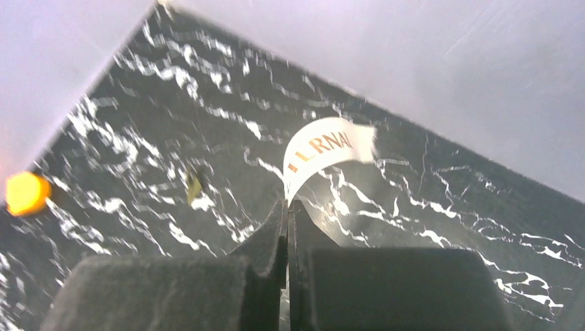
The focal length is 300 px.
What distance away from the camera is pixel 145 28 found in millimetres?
512

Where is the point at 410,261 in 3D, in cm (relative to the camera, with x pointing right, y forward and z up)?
(1.3, 3.3, -1.0)

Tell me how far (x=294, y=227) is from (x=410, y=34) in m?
0.23

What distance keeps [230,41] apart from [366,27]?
0.26 m

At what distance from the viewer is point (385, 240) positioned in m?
0.35

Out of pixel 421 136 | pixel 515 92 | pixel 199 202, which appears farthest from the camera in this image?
pixel 199 202

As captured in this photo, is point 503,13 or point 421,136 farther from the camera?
point 421,136

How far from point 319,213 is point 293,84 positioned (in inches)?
7.36

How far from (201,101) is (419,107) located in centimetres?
30.7

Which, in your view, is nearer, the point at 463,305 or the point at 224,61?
the point at 463,305

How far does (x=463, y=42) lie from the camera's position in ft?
0.75

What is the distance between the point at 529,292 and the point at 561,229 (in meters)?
0.08

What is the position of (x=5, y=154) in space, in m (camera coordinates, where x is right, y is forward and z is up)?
(-0.439, 0.452, 0.021)

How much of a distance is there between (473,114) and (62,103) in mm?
590

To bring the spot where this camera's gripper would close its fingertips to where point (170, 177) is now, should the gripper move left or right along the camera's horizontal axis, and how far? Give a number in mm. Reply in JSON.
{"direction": "left", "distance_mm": 169}

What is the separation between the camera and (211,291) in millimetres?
31

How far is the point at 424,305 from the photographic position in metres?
0.03

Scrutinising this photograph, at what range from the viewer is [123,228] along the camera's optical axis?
425 millimetres

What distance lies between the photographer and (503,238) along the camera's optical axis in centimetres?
32.8

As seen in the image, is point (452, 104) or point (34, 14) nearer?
point (452, 104)

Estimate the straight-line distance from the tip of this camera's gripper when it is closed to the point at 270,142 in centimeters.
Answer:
27.0

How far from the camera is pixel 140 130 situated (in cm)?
46.1

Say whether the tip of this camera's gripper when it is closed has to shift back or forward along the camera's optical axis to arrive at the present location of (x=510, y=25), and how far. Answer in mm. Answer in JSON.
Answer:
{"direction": "forward", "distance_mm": 49}

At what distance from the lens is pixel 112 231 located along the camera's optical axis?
42.7cm

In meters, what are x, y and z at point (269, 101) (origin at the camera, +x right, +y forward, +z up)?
(-0.034, 0.429, 0.096)

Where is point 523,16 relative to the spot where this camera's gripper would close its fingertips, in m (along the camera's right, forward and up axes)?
(0.155, 0.039, 0.114)

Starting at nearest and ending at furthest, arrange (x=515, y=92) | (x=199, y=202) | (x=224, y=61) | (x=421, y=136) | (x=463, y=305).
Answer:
(x=463, y=305) < (x=515, y=92) < (x=421, y=136) < (x=199, y=202) < (x=224, y=61)
